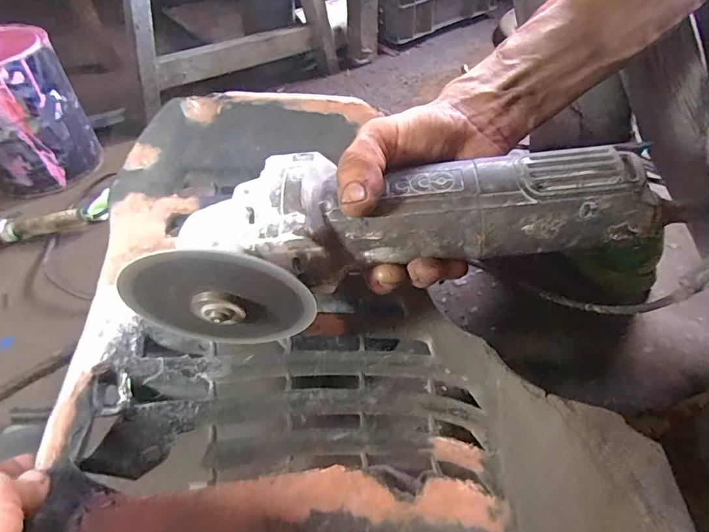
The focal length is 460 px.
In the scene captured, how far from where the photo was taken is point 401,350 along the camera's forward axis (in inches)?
14.15

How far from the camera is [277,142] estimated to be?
1.118 ft

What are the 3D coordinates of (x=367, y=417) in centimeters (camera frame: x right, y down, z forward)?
(1.1, 11.4, 36.5)

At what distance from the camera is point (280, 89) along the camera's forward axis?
3.040 ft

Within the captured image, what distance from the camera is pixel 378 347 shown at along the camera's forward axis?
0.361 m

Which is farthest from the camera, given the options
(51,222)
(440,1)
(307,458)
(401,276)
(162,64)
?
(440,1)

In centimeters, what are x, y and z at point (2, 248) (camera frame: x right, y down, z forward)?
(-46.9, -2.6, 64.4)

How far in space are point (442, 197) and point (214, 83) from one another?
728 millimetres

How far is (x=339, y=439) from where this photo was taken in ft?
1.192

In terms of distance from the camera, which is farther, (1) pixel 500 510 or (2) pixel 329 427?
(2) pixel 329 427

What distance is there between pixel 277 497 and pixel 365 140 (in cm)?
26.3

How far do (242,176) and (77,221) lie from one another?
1.390ft

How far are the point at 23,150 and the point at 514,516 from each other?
2.450ft

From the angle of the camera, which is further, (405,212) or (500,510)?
(500,510)

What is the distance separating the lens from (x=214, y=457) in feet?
1.138

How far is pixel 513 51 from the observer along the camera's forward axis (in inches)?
11.24

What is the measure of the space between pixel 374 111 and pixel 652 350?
0.425m

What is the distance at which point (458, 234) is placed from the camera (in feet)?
0.790

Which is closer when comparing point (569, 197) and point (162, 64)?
point (569, 197)

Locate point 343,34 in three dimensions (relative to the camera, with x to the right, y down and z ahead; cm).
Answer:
(-2.4, -51.3, 99.0)

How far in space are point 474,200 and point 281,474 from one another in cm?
24.8

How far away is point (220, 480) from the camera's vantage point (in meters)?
0.341

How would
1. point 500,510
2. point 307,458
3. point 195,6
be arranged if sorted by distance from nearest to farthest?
point 500,510 → point 307,458 → point 195,6
